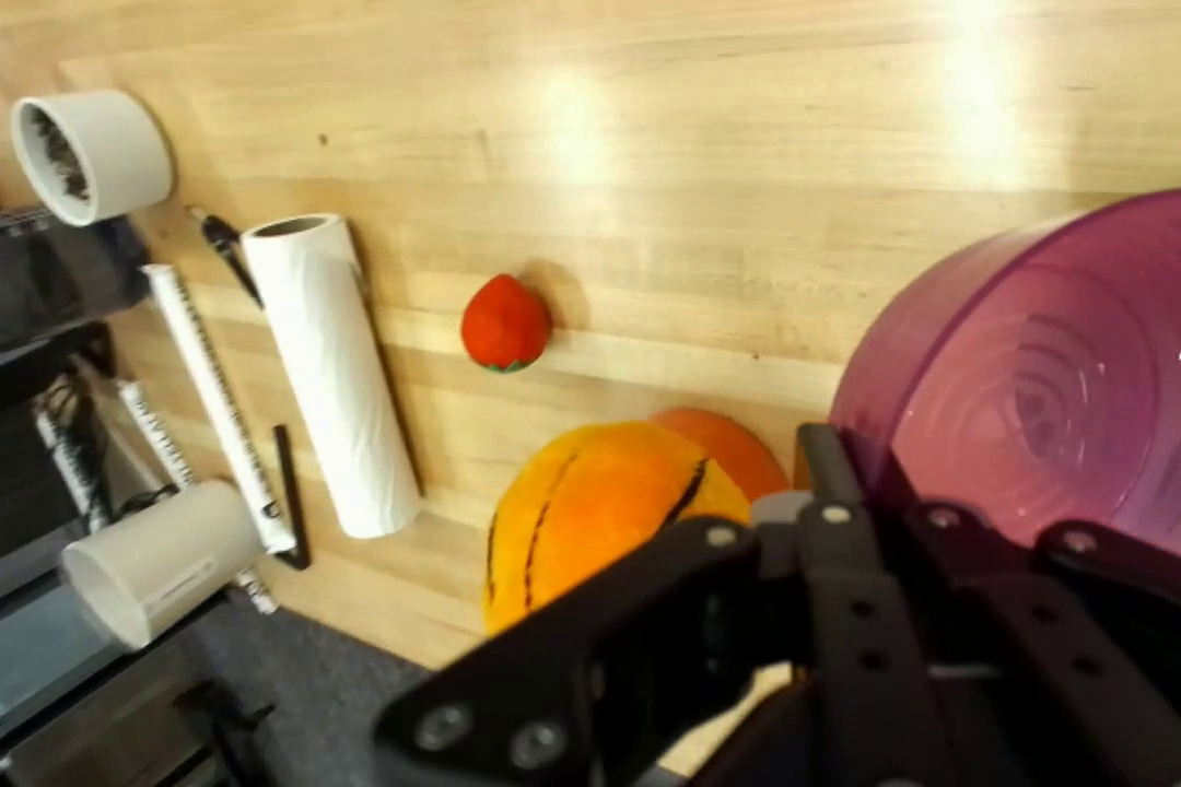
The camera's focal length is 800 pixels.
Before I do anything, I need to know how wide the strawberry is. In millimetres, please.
44 mm
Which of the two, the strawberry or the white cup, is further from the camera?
The white cup
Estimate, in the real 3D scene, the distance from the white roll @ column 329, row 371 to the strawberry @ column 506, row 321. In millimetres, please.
151 mm
